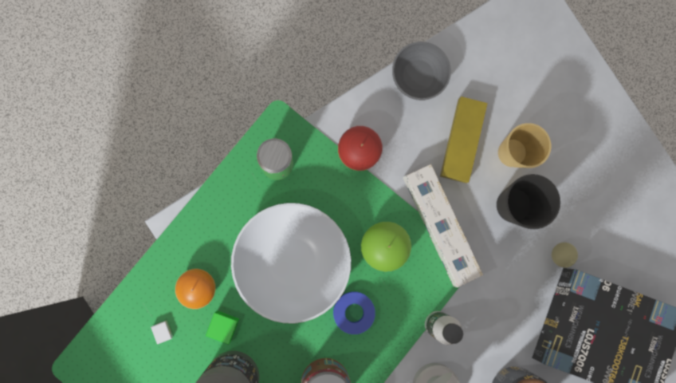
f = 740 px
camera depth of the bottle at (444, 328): 1.13 metres
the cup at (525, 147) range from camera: 1.27 metres
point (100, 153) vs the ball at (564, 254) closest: The ball at (564, 254)
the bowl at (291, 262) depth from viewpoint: 1.24 metres
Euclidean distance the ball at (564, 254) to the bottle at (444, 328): 0.26 metres
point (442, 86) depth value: 1.26 metres
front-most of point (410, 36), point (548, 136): Point (548, 136)
